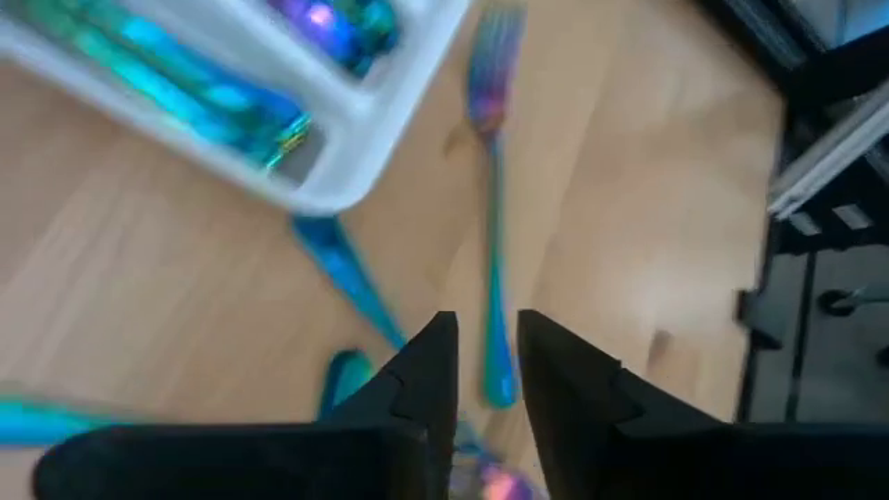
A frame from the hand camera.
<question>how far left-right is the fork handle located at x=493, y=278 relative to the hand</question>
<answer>12 mm right</answer>
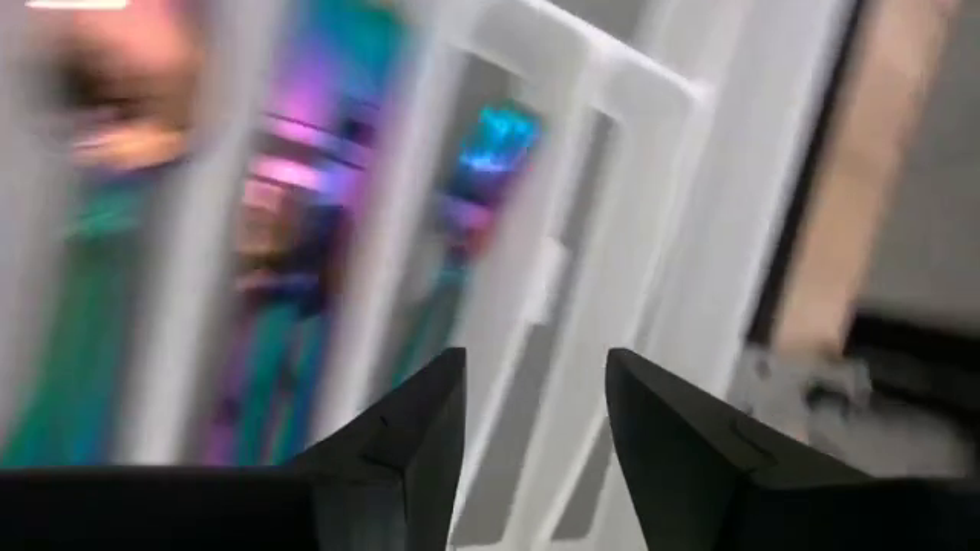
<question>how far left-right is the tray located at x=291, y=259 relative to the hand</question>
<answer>87 mm left</answer>
